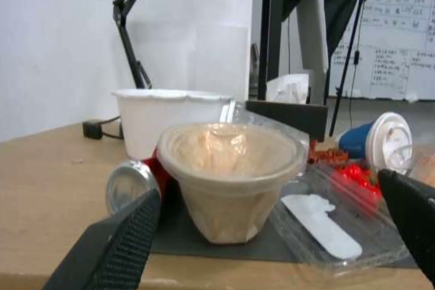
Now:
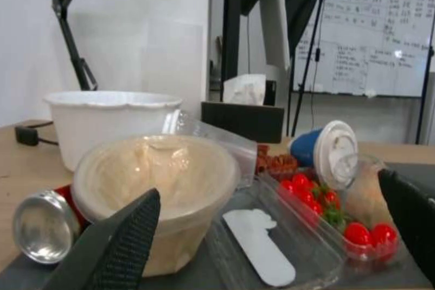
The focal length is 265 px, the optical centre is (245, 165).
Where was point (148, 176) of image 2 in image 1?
[210, 160]
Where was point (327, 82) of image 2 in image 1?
[365, 87]
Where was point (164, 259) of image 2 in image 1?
[236, 226]
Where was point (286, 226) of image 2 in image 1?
[345, 209]
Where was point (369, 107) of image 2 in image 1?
[410, 112]
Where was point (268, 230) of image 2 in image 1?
[327, 212]
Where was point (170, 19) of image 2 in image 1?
[216, 23]
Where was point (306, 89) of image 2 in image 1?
[343, 94]
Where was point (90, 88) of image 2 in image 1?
[145, 87]
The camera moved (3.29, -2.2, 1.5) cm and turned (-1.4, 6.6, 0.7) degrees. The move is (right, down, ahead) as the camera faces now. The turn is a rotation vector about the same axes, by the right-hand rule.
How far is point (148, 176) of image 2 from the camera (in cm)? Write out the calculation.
Same point in image 1: (210, 160)
Lens distortion: small
Without the rotation = (210, 160) rotated by (1.4, -6.6, -0.7) degrees = (178, 154)
Shift in x = 178 − 148 = 30 px
Pixels from centre = 178 − 245 = -67 px
Depth = (focal length × move right − pixels from centre × move ahead) / shift = (265 × 3.29 − (-67) × 1.5) / 30 = (871.85 − (-100.5)) / 30 = 972.35 / 30 = 32.4 cm
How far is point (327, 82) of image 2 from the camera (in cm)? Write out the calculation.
Same point in image 1: (365, 87)
Lens distortion: small, but non-square pixels can throw off triangulation
Estimated depth ≈ 263.4 cm
